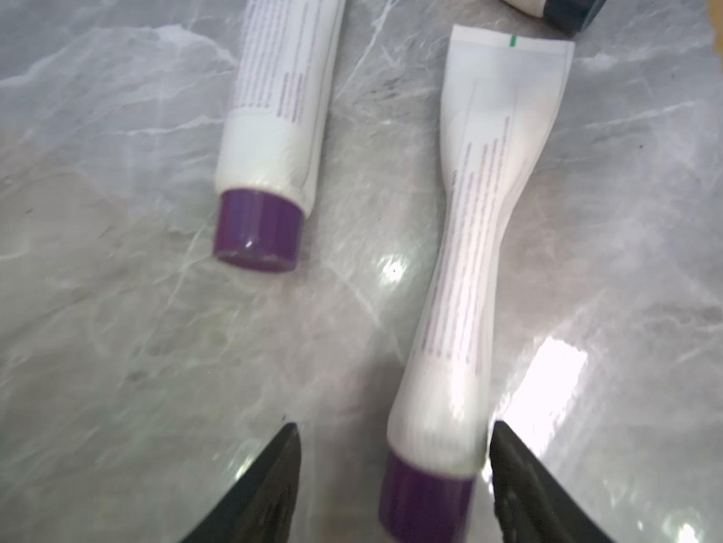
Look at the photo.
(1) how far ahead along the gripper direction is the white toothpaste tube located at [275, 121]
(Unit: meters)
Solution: Approx. 0.054 meters.
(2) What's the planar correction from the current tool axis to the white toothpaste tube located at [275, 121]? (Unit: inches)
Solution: The in-plane displacement from the gripper axis to the white toothpaste tube located at [275, 121] amounts to 1.7 inches left and 3.3 inches up.
